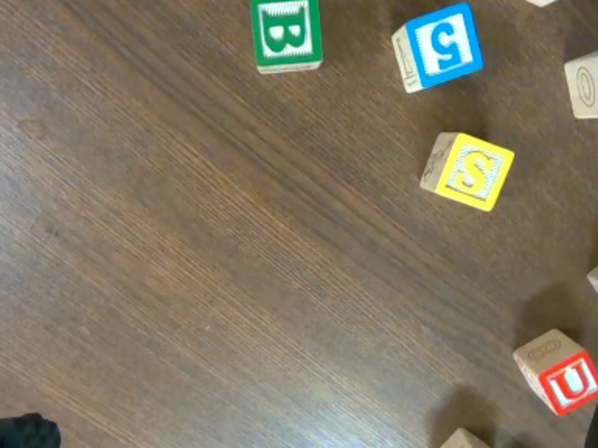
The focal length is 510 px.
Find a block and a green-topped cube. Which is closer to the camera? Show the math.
Block: at (553, 361), depth ~ 27.1 cm
Green-topped cube: at (288, 10), depth ~ 22.0 cm
Compare the depths: 22.0 < 27.1
Closer: green-topped cube
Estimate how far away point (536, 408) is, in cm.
30.8
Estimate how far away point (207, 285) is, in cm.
28.1
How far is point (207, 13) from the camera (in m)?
0.247
